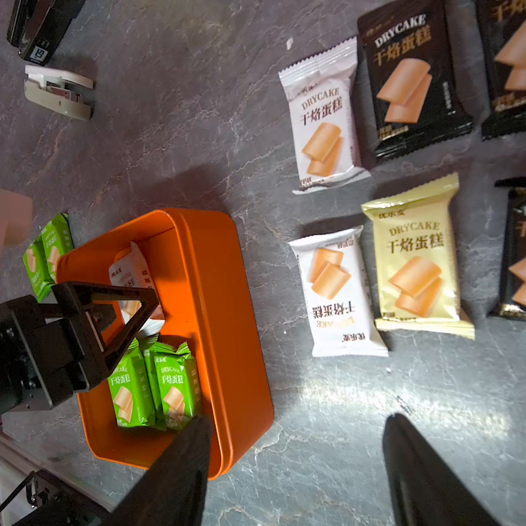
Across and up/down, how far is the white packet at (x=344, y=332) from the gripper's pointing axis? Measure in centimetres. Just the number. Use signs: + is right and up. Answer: 3, -4
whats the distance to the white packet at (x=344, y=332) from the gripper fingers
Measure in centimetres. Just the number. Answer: 11
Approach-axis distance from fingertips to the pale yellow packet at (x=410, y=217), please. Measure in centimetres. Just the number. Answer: 11
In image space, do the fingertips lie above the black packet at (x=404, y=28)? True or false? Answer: false
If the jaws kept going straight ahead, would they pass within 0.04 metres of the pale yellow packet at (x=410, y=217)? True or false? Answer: false
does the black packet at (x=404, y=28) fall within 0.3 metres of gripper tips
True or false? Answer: true
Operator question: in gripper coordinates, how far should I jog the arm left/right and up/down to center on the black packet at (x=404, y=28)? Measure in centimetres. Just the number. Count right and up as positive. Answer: 6, 12
